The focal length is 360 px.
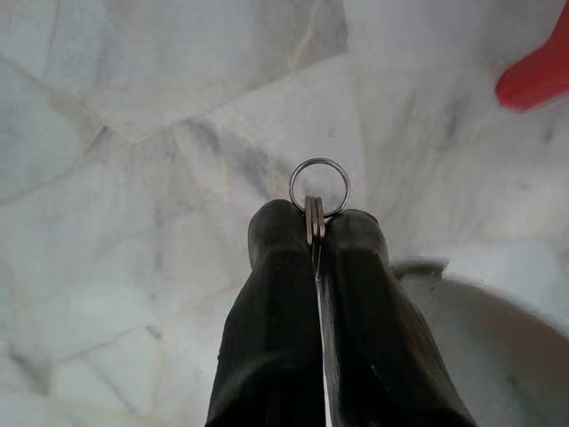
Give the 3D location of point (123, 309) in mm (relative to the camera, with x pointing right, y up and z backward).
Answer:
(-309, -183, -673)

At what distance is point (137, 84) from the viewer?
2.246ft

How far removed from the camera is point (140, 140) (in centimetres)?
67.9

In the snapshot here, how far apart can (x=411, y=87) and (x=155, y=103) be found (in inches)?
18.77

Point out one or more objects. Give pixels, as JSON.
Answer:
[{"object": "key ring", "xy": [319, 186]}]

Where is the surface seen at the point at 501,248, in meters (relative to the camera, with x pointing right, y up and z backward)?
(0.384, -0.067, -0.646)

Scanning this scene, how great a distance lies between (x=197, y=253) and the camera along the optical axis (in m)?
0.67

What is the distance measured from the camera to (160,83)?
681 mm

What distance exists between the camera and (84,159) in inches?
26.93

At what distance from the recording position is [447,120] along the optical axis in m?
0.65

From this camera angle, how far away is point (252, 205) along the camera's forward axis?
2.178 ft

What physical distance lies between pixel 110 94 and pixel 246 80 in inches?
10.46

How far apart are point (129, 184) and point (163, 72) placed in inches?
8.71

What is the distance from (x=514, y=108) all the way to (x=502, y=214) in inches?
7.50

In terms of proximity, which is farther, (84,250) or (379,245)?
(84,250)

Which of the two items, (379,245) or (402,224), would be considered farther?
(402,224)

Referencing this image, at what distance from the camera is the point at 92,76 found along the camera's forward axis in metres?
0.69
